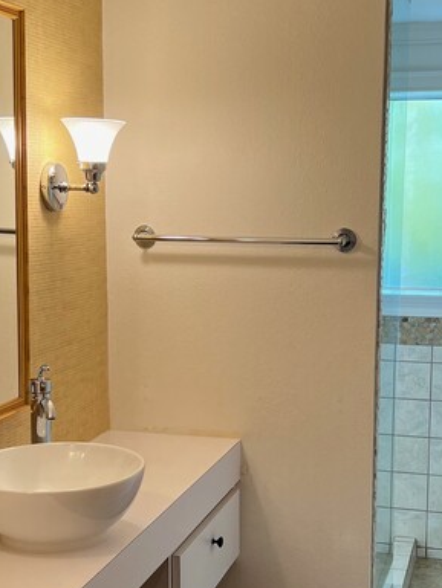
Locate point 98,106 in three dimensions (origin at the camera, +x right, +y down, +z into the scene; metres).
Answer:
(-0.36, -0.55, 2.87)

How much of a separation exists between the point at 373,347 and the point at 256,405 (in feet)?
1.30

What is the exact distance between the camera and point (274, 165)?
279 centimetres

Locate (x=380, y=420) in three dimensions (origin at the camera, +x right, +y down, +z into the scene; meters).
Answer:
(0.47, 0.38, 2.90)

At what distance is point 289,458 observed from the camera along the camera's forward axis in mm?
2867

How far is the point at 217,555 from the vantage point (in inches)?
106

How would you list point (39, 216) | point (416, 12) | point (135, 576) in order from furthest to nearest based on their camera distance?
point (416, 12) > point (39, 216) > point (135, 576)

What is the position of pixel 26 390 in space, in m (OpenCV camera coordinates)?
(-0.49, 0.24, 2.46)

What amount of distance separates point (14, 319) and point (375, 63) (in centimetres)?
119

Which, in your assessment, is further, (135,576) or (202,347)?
(202,347)

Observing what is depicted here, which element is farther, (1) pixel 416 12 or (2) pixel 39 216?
(1) pixel 416 12

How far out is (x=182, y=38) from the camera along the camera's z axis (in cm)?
282

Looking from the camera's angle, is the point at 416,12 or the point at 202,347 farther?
the point at 416,12

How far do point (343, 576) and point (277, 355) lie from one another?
0.69 metres

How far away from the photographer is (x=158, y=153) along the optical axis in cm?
289

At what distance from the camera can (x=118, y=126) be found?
2.54 meters

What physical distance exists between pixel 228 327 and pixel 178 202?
0.40 meters

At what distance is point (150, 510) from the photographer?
2271 millimetres

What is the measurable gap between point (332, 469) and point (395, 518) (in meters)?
1.71

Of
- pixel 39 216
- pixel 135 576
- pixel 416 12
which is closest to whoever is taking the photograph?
pixel 135 576

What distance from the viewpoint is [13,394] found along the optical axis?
241 centimetres

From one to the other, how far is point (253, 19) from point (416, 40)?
163 centimetres

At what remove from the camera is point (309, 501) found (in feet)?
9.39
